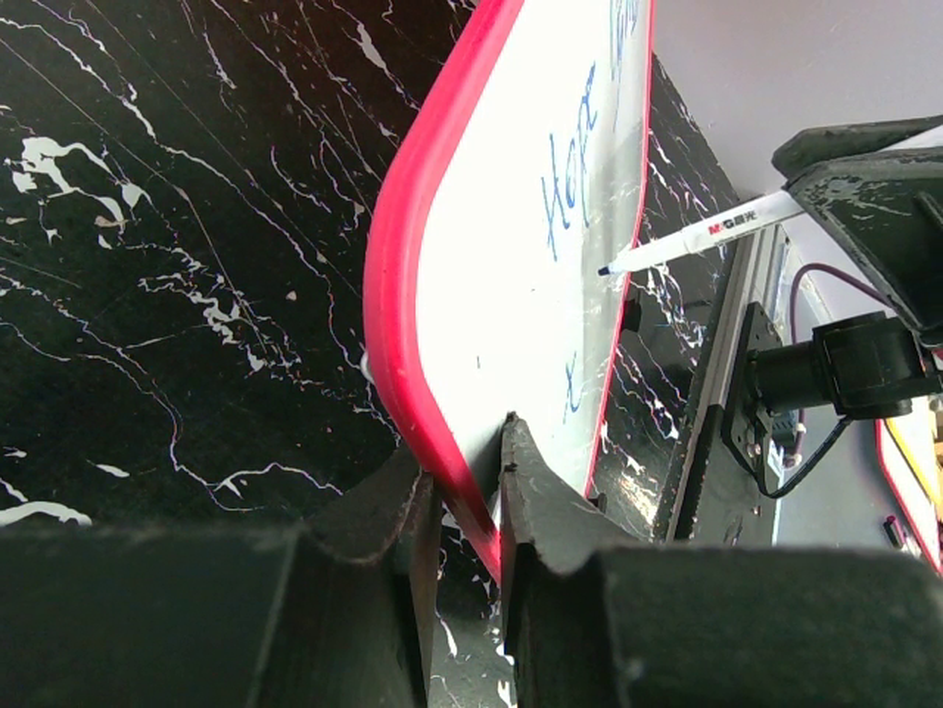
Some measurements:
Query: Left or right: where is the whiteboard at (512, 195) relative to the jaws?
Result: I'd say right.
Query: Left or right: where is the marker at (774, 207) relative to the jaws?
Result: I'd say right.
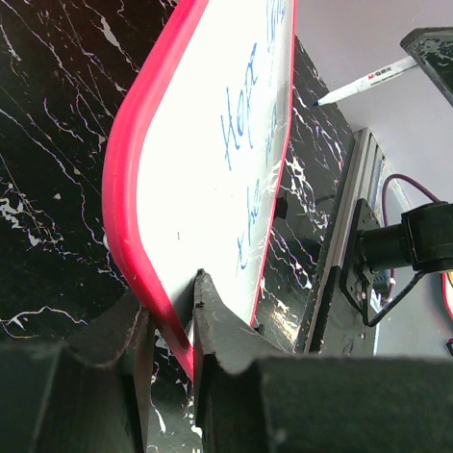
Query: Left or right: where is the marker at (389, 72) relative to the jaws?
Result: I'd say right.
Query: Left or right: where is the whiteboard at (200, 134) relative to the jaws?
Result: I'd say right.
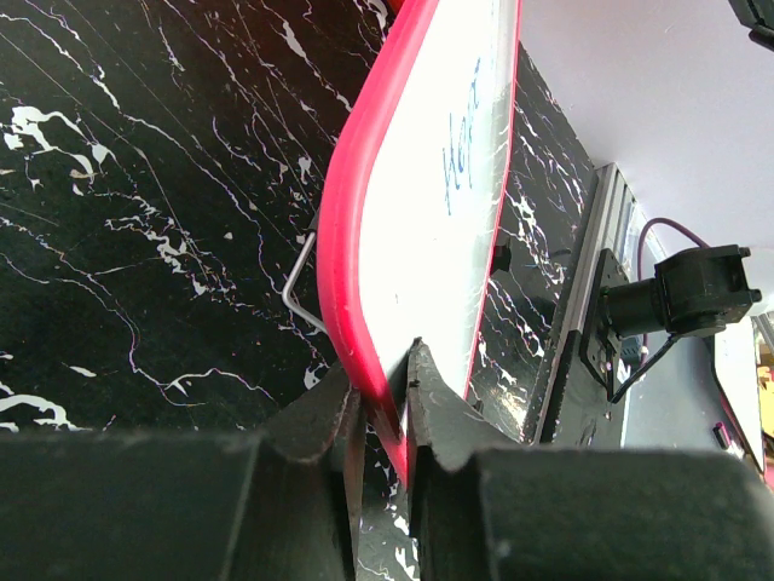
Query: Left or right: where is the writing relative to the jaws?
Result: I'd say right.
